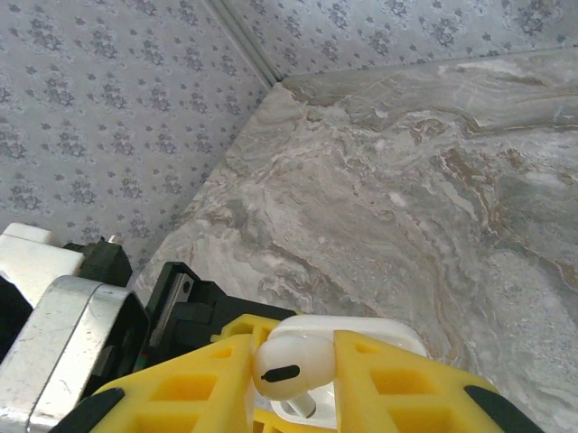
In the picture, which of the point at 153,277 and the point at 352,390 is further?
the point at 153,277

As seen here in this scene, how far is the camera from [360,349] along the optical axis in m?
0.081

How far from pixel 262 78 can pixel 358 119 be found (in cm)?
36.8

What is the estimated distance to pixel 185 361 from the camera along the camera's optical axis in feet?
0.248

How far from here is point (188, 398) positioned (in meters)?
0.073

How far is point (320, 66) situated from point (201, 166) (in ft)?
1.119

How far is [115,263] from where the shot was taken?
120mm

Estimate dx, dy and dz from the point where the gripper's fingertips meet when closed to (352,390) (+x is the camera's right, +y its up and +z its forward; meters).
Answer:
(0.010, 0.004, -0.029)

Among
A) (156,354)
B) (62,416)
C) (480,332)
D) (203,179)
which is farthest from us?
(203,179)

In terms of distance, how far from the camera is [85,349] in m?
0.094

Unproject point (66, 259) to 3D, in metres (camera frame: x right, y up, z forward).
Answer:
(-0.074, -0.014, 0.115)

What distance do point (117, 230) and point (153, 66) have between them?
1.087 feet

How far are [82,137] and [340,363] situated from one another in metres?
0.689

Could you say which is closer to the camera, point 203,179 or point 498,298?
point 498,298

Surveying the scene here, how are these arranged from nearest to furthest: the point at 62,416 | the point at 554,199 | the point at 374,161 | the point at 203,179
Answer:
1. the point at 62,416
2. the point at 554,199
3. the point at 374,161
4. the point at 203,179

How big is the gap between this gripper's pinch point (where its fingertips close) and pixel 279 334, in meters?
0.046

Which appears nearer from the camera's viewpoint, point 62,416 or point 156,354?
point 62,416

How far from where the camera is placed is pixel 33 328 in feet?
0.313

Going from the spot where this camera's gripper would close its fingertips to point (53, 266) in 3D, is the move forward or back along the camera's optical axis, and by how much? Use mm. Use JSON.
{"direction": "forward", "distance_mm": 20}

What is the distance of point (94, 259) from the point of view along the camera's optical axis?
0.386 ft

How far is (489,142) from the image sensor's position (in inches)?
16.87

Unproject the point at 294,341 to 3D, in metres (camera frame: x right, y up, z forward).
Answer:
(0.001, -0.032, 0.091)

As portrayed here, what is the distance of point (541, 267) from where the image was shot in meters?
0.326

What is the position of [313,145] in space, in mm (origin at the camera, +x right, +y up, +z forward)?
(41, 125, 617)

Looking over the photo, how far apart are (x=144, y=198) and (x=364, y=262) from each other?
1.631 ft

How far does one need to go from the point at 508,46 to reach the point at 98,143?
692 mm

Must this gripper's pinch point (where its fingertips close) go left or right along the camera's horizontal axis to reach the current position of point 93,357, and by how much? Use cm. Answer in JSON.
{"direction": "left", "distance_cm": 5.3}
